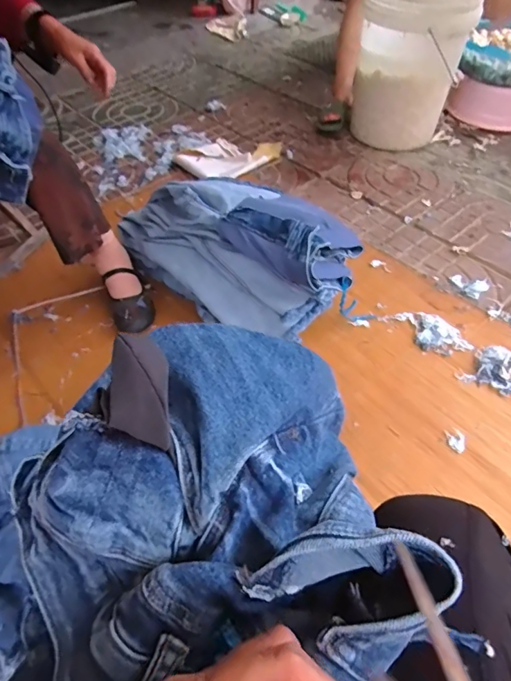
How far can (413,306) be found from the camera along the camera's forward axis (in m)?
0.982

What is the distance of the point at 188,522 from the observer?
0.805ft

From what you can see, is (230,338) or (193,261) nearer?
(230,338)

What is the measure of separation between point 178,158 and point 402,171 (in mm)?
715

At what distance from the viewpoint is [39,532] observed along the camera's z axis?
28.2 centimetres

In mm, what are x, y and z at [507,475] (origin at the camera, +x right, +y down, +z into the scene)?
(394, 212, 716)

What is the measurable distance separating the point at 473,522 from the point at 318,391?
129 mm

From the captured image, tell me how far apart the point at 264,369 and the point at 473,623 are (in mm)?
181

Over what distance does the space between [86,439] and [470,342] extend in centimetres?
85.2

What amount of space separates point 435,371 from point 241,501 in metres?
0.711

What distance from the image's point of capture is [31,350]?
1.028 m

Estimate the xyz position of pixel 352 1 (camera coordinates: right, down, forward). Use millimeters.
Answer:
(341, -1186, 1603)

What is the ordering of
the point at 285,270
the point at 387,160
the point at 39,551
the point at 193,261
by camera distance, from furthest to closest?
the point at 387,160 → the point at 193,261 → the point at 285,270 → the point at 39,551

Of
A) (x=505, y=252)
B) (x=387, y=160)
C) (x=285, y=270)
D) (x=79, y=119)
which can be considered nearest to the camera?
(x=285, y=270)

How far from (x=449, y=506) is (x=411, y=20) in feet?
4.543

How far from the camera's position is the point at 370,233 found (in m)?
1.190

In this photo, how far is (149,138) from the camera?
173.3 cm

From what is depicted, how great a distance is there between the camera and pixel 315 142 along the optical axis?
5.200 feet

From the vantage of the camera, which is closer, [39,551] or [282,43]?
[39,551]

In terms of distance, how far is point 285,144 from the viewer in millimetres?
1599

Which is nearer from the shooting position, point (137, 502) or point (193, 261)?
point (137, 502)

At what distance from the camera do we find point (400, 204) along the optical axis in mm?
1281

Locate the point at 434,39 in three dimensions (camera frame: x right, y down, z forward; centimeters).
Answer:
(48.8, -82.3, 124.9)
